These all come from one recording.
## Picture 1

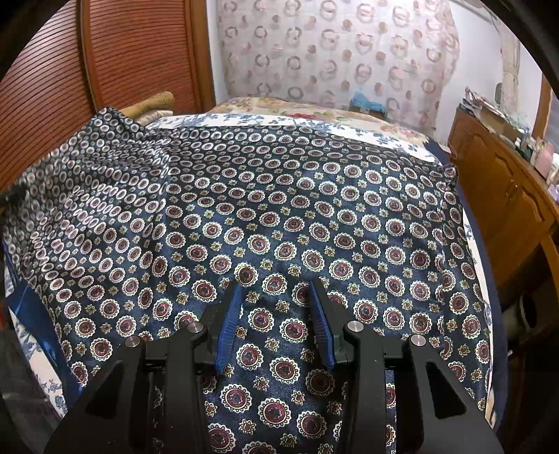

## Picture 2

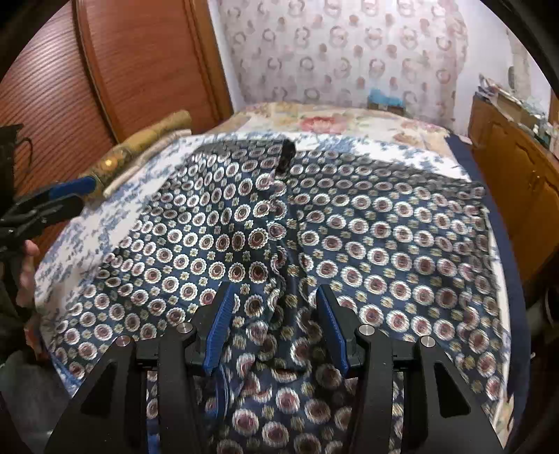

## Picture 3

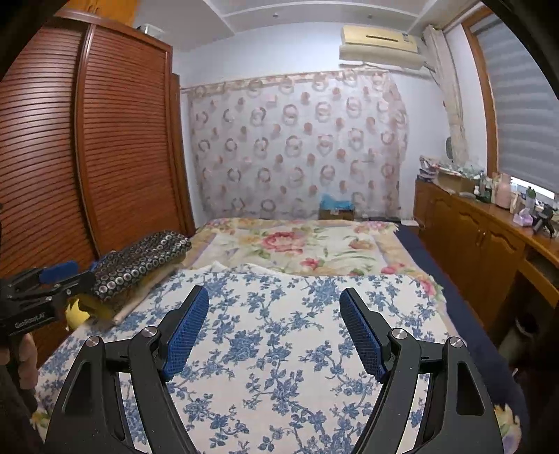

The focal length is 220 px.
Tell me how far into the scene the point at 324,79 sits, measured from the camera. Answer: 1623 millimetres
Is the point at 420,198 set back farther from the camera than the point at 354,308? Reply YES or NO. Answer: YES
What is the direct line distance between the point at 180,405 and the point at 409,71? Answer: 2628 millimetres
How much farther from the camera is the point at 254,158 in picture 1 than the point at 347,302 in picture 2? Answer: 87 millimetres
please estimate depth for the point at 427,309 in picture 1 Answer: 104 millimetres
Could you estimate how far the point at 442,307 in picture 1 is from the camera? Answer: 100 millimetres
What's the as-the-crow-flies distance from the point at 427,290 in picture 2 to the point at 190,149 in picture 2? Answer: 408 millimetres
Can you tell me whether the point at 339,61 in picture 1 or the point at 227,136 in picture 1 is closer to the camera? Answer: The point at 227,136 in picture 1
